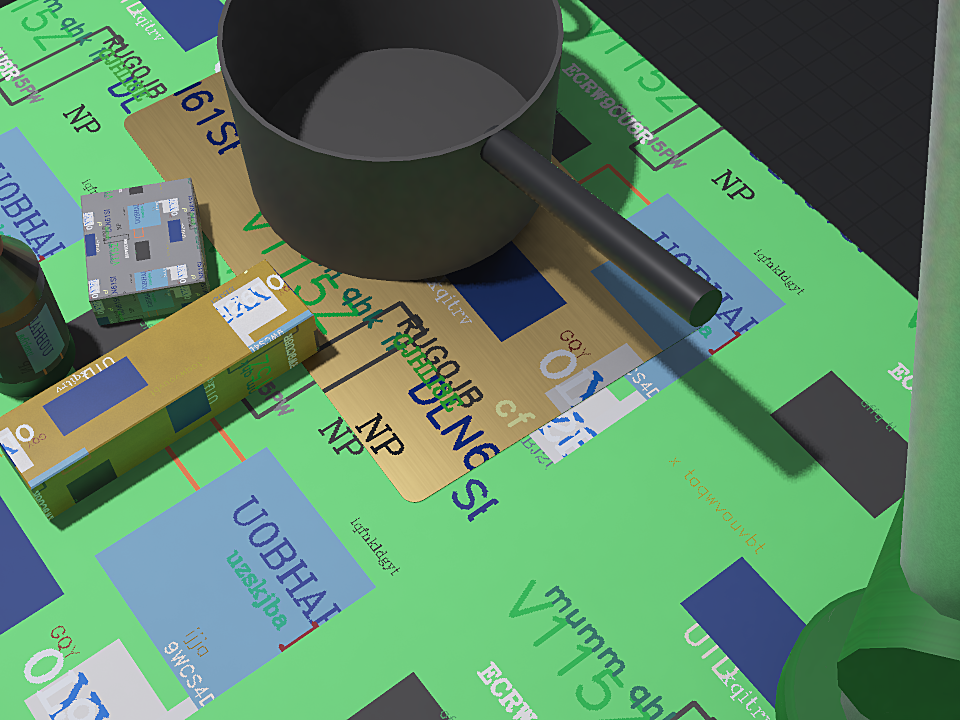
Which one's further back, point <280, 146> or the pot @ <410, 108>?
=> The pot @ <410, 108>.
From the camera, how far is point <195, 210> in inches?
=> 34.3 inches.
please estimate depth for the box @ <156, 388>
Use inches.
=> 31.1 inches.
